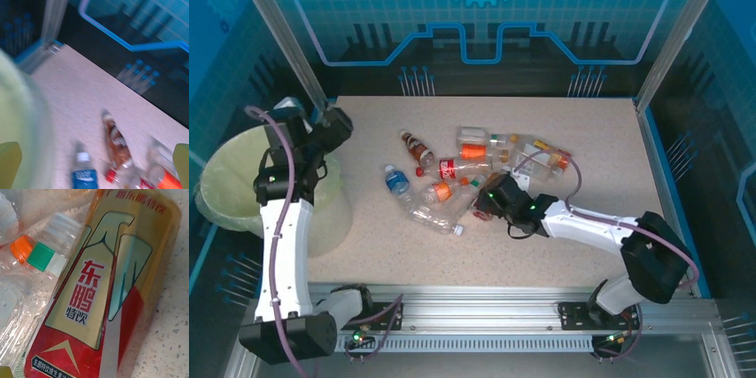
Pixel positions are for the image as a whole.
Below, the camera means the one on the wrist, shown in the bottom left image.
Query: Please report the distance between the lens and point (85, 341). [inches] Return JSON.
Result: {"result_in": 4.8}
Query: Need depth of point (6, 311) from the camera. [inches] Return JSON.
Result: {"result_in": 7.0}
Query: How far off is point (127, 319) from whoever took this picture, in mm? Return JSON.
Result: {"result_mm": 126}
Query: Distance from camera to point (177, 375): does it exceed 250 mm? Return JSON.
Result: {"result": false}
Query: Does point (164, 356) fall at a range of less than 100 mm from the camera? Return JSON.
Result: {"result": false}
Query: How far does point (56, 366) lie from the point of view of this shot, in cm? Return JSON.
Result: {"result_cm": 12.7}
